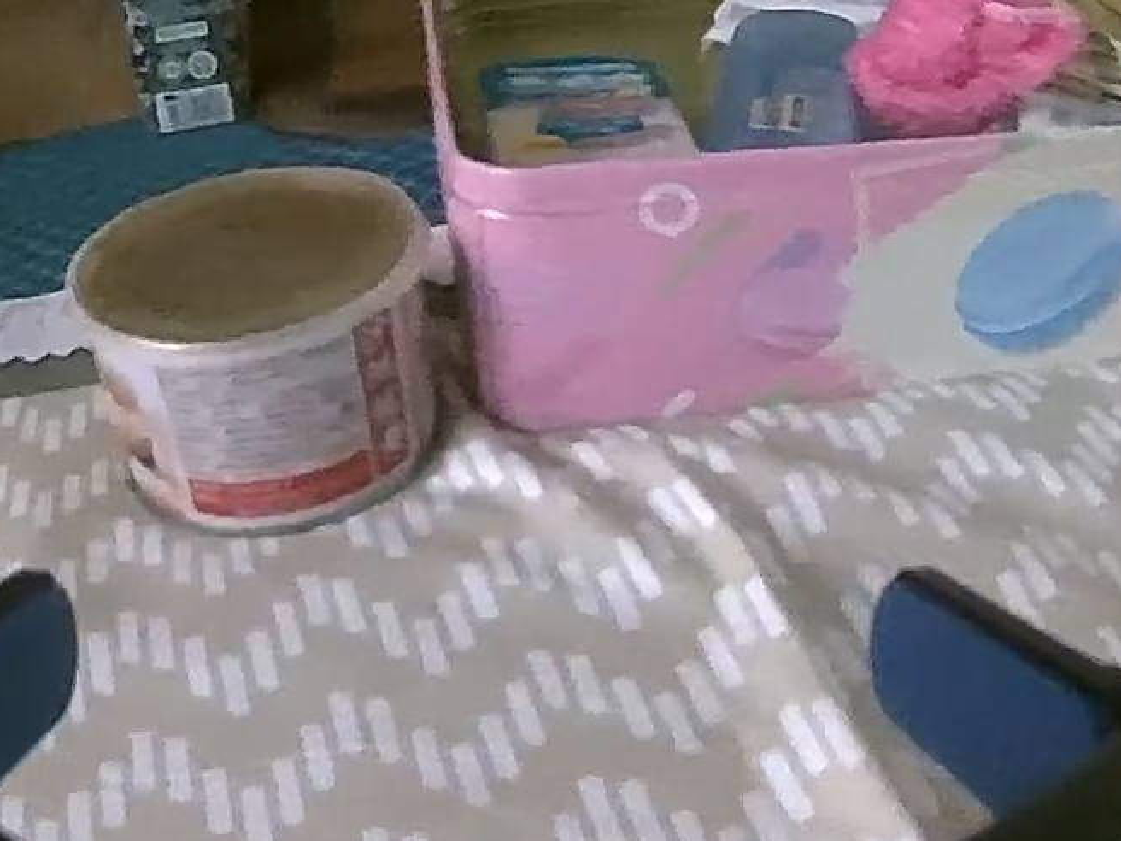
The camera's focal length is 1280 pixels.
Query: If this photo were flipped left to right, which half would the round tub at (265, 370) appear in, left or right?
Result: Right
Query: If this photo were printed mirror-reversed across a two-page spread, which page would the pink tin box at (957, 293) be on, left or right?
Result: Left
